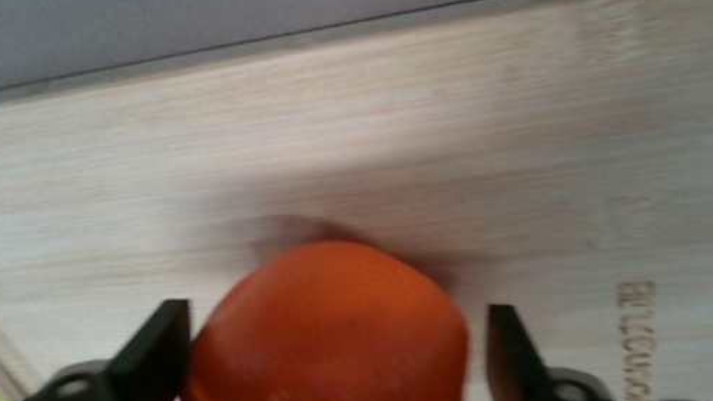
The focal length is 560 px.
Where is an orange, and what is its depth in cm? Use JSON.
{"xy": [327, 363], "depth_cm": 11.5}
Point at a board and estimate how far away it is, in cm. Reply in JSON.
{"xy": [539, 145], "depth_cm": 14.1}
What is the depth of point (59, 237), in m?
0.18
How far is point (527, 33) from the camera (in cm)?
12.8
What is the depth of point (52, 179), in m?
0.17
